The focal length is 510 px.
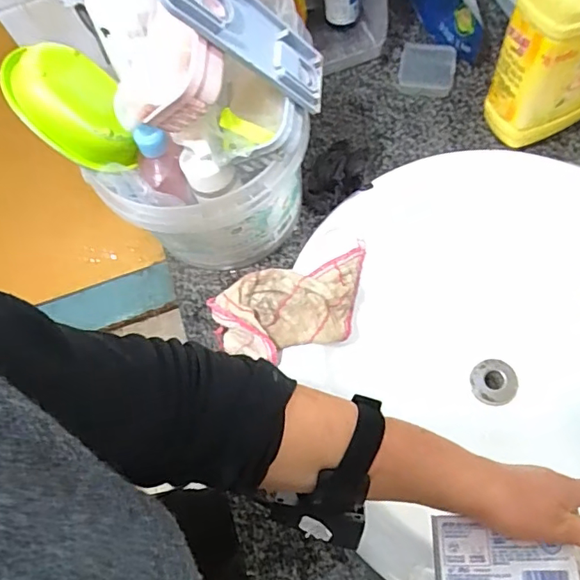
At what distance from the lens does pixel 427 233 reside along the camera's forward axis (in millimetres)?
622

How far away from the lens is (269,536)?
0.47m

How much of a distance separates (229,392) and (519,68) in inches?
16.63

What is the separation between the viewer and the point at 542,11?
1.451 ft

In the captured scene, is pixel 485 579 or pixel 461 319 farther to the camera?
pixel 461 319

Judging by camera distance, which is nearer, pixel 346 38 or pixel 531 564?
pixel 531 564

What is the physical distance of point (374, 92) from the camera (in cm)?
65.3

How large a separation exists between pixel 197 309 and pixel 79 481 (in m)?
0.36

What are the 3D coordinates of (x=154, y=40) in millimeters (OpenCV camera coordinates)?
(-103, -191, 414)

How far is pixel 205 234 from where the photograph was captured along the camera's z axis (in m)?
0.49

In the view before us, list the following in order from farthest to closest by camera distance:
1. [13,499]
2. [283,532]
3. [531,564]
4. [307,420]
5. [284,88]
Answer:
[283,532], [284,88], [531,564], [307,420], [13,499]

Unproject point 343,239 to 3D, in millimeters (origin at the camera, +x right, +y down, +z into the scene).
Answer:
(63, -56, 584)

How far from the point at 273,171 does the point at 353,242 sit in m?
0.17

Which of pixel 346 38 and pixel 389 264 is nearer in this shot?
pixel 389 264

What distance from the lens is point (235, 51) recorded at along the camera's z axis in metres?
0.38

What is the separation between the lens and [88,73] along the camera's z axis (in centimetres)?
46.3

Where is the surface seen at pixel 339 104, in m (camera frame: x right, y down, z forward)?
(0.064, -0.230, 0.652)

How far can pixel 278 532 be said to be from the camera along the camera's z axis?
466mm

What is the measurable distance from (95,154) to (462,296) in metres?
0.44

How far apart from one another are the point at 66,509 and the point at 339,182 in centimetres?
45.8

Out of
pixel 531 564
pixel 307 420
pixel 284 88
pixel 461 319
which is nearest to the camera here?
pixel 307 420

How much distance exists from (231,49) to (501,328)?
0.45 meters

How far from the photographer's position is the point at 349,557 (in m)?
0.45
